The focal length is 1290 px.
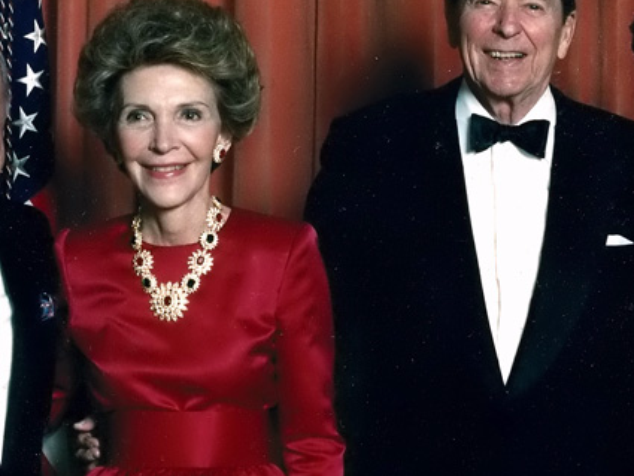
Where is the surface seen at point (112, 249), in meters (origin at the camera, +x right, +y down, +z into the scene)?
(-0.40, 0.02, 2.54)

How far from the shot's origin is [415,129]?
2.95m

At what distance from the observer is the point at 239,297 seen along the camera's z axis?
2464 millimetres

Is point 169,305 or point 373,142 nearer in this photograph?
point 169,305

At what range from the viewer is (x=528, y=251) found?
113 inches

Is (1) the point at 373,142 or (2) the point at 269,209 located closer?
(1) the point at 373,142

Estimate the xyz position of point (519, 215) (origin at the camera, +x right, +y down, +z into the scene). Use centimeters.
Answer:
(46, -5, 291)

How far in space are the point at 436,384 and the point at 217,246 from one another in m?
0.62

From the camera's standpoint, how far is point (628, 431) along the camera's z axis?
2.74m

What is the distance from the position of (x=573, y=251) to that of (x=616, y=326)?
0.60 ft

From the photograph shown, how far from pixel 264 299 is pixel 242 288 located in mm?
47

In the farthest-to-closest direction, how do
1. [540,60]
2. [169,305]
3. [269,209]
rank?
[269,209] → [540,60] → [169,305]

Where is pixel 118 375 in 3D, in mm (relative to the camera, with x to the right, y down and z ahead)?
(-378, 262, 2461)

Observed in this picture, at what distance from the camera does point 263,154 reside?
3784 millimetres

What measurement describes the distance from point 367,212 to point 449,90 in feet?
1.31

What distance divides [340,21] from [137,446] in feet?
5.76

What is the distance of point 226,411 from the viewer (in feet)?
8.13

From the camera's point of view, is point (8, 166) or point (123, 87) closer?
point (123, 87)

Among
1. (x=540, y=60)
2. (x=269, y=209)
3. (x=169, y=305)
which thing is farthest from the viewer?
(x=269, y=209)

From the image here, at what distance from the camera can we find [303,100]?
378 centimetres

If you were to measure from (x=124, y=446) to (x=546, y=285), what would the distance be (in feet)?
3.14

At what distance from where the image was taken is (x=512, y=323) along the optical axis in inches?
112

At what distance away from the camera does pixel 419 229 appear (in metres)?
2.84
